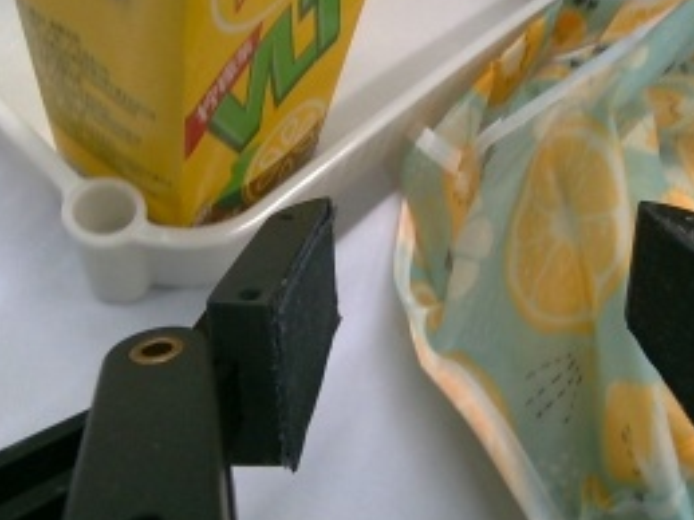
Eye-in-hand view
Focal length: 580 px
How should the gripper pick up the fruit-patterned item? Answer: Pinch a fold of the thin material gently and lift slowly so it doesn't tear or snag.
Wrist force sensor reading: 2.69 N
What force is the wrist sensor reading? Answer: 2.69 N
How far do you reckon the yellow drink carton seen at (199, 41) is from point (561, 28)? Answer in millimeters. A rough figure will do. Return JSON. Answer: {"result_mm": 169}
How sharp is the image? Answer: The image is somewhat soft and grainy, with little fine detail.
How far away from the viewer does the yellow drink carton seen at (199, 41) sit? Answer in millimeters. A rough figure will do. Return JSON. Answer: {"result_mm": 99}
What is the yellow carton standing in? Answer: The white tray
